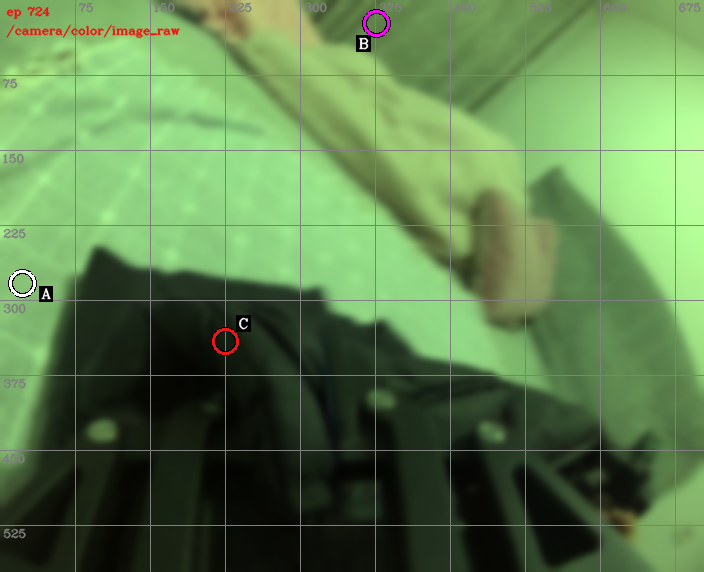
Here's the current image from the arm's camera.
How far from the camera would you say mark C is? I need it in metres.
0.100 m
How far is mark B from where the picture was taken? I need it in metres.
2.113 m
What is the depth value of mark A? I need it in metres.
0.165 m
